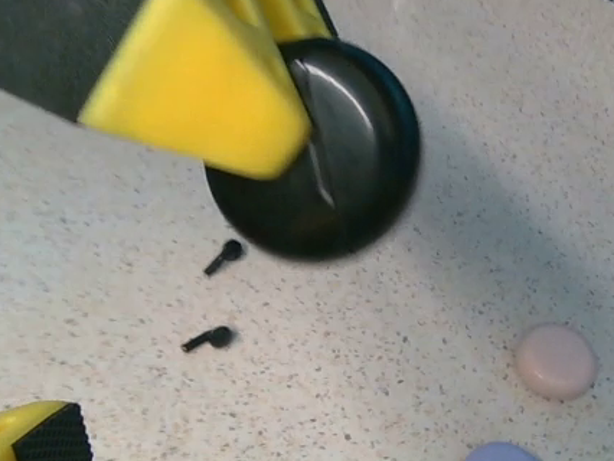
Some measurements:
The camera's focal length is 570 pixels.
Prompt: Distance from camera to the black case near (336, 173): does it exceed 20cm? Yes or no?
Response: No

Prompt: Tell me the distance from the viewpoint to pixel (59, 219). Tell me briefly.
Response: It's 43.5cm away.

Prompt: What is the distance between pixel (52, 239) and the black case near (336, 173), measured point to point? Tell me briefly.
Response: Just about 36.5cm.

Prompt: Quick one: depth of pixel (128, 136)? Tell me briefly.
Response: Close to 10.6cm.

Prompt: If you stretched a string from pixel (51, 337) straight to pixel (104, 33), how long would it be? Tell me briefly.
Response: It's about 32.4cm.

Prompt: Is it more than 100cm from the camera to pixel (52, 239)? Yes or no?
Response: No

